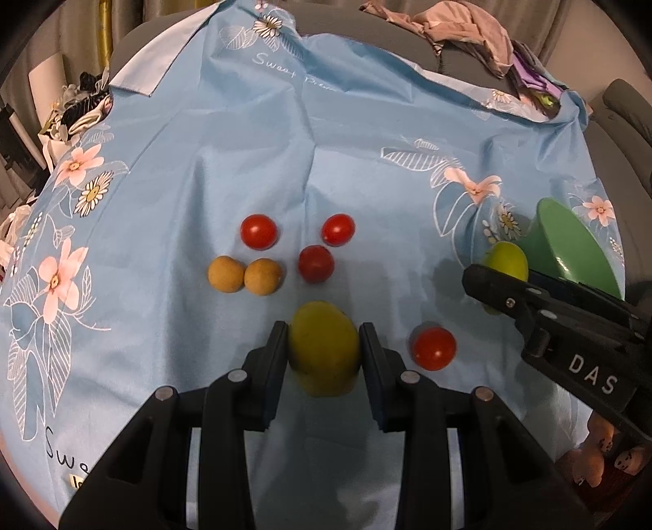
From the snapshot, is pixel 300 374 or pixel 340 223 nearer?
pixel 300 374

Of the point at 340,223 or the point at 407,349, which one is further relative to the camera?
the point at 340,223

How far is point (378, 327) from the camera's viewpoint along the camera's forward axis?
0.573 ft

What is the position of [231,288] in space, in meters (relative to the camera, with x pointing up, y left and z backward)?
(-0.014, 0.064, -0.159)

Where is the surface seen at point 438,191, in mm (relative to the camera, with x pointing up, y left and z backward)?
(85, -124, -250)

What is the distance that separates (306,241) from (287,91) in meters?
0.214

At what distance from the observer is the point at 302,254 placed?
176 mm

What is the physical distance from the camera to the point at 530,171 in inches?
16.52

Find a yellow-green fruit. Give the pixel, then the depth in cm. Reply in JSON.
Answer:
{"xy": [323, 352], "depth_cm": 9.5}

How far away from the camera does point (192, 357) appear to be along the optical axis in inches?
5.22

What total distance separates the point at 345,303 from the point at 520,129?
0.640 metres

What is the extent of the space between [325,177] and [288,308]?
133 mm

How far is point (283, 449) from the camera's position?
11.4 cm

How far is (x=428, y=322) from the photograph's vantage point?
182 mm

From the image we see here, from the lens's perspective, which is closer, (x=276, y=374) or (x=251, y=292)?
(x=276, y=374)

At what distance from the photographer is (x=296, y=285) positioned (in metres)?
0.181

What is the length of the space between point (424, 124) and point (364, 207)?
0.914ft

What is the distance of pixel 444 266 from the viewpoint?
8.42 inches
